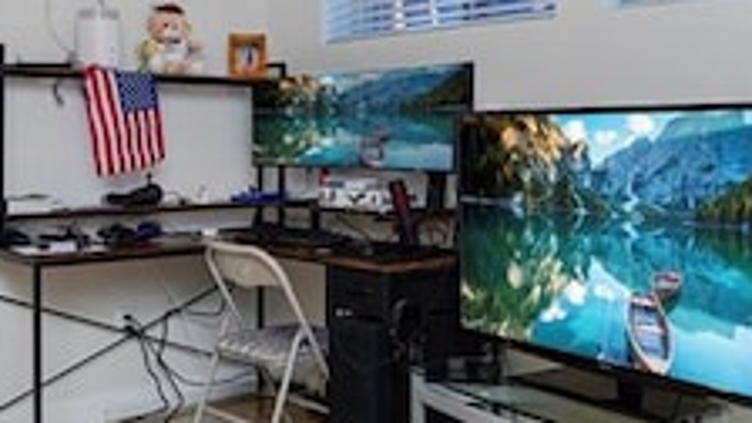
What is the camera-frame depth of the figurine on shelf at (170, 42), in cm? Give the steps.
Opposite edges: (170, 1), (170, 75)
Actual size across the line of sight: about 29.3 cm
Size in the image = 75 - 1 = 74 px
Focal length: about 970 px
Distance from the camera = focal length * actual size / size in the image = 970 * 29.3 / 74 = 384.1 cm
